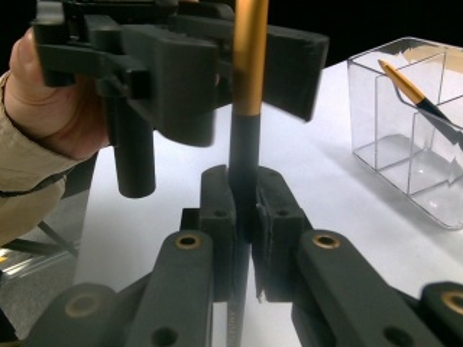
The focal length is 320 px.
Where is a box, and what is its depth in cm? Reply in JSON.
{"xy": [447, 161], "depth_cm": 20.1}
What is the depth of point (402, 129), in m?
0.232
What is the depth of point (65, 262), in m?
1.377
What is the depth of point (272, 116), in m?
0.440
